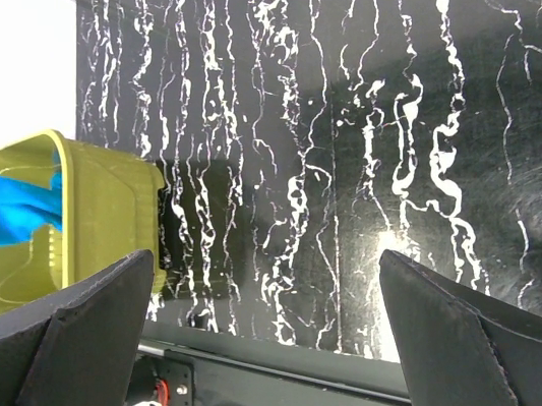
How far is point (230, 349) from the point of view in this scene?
1.770ft

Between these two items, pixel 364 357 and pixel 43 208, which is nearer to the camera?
pixel 364 357

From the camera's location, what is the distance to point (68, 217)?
0.482 metres

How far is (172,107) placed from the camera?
62.8 cm

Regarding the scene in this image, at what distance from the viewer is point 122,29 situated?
2.376 ft

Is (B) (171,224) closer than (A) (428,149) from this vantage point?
No

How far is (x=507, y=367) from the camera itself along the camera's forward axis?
0.233 feet

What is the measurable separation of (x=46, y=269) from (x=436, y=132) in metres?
0.758

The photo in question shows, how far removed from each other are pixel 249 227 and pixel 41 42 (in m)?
0.647

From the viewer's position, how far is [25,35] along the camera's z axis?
2.607ft

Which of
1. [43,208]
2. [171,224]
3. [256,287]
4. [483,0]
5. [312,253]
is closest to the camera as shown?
[483,0]

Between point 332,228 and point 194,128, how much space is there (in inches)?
10.66

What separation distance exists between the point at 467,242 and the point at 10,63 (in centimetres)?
85.7

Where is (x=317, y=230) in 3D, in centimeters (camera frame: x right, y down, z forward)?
(5.4, 3.2, 46.1)

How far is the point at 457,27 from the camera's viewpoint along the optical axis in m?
0.378

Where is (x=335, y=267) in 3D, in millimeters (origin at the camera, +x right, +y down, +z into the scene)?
(72, 72, 445)

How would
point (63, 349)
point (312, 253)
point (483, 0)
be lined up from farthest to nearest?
point (312, 253), point (483, 0), point (63, 349)

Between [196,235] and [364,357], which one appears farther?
[196,235]

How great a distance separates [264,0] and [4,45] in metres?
0.563

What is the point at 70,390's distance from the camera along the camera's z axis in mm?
88

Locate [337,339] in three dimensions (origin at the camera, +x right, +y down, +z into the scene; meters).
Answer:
(0.074, 0.152, 0.441)

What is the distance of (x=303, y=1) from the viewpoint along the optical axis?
486 mm
